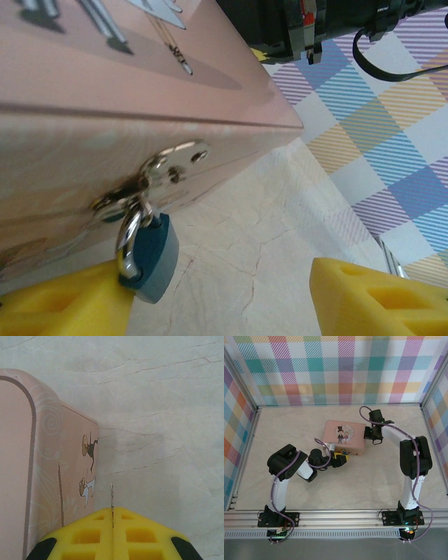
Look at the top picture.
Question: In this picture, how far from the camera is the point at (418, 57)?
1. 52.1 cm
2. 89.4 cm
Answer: 1. 52.1 cm

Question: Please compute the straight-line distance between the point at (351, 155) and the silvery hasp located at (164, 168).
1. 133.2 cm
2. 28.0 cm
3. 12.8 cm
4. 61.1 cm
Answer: 4. 61.1 cm

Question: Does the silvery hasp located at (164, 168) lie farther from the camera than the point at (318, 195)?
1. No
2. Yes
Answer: 1. No

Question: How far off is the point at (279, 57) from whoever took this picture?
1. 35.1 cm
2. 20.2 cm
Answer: 2. 20.2 cm

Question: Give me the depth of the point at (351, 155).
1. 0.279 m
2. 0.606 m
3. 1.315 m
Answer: 2. 0.606 m

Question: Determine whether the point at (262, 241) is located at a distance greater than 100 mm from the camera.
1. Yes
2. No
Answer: 1. Yes

